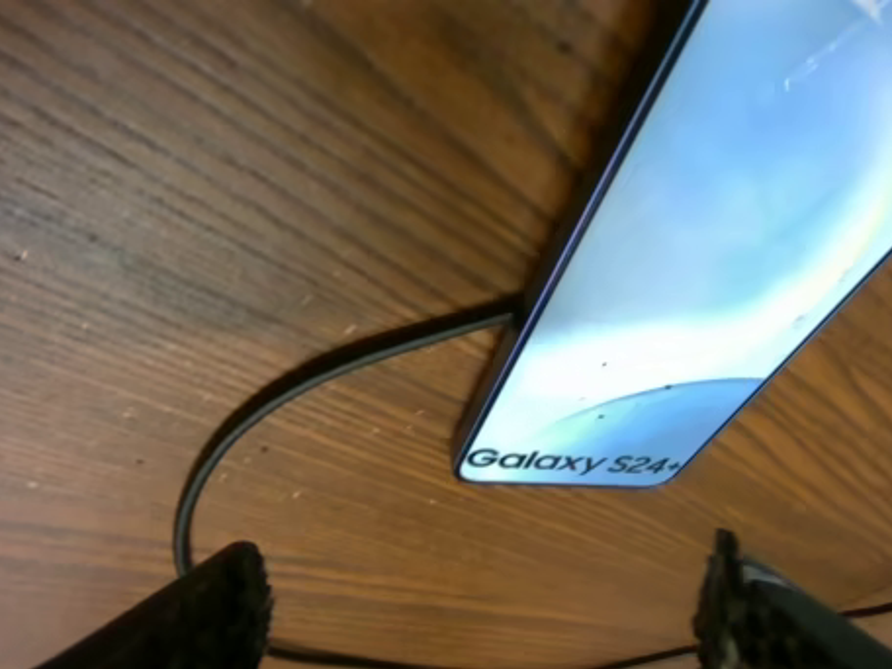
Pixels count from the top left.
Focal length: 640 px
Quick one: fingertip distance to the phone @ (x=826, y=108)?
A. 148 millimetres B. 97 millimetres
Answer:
B
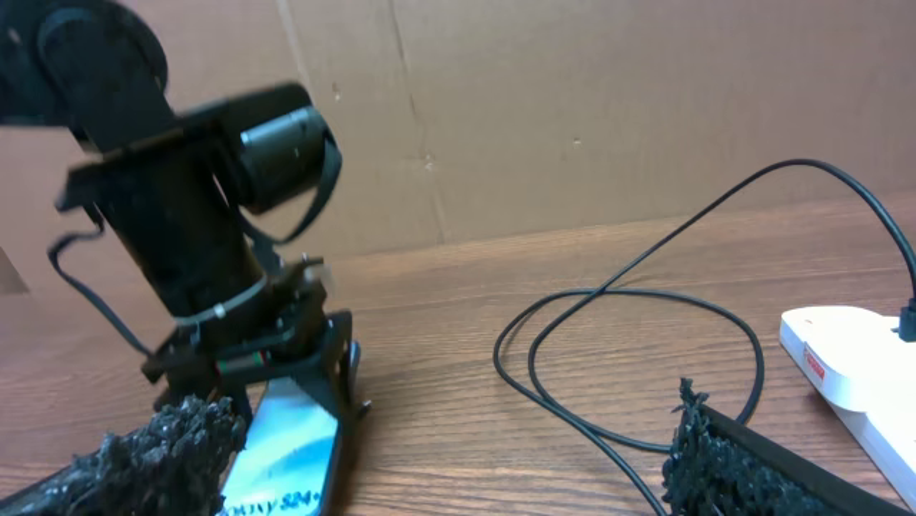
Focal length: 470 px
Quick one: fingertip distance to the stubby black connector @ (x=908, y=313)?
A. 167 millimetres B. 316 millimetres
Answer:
B
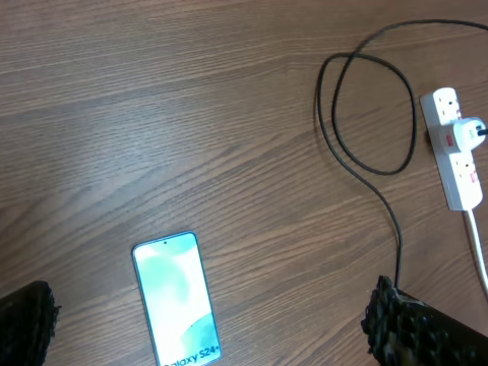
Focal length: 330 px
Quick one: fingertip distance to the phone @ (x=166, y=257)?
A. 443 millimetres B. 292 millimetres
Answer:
B
